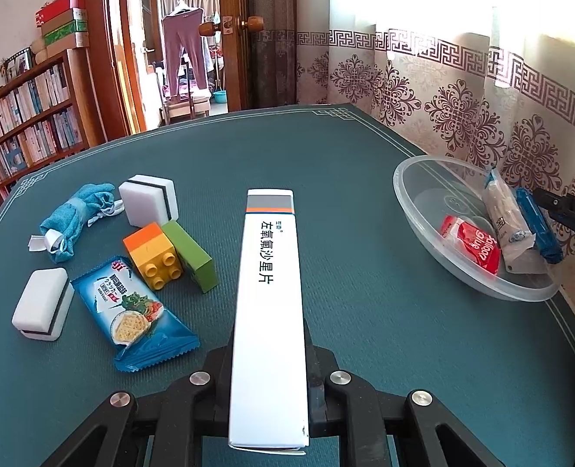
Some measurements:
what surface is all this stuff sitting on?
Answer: dark green tabletop
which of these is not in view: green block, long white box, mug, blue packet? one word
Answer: mug
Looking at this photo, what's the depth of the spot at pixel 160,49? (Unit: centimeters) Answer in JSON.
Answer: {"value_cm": 222.2}
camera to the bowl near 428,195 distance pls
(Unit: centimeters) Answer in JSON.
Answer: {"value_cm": 29.0}
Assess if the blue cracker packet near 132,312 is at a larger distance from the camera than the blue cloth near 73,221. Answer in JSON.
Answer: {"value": false}
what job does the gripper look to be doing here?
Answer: putting packets in a clear bowl
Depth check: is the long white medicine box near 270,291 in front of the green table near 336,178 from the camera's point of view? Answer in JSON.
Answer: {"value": true}
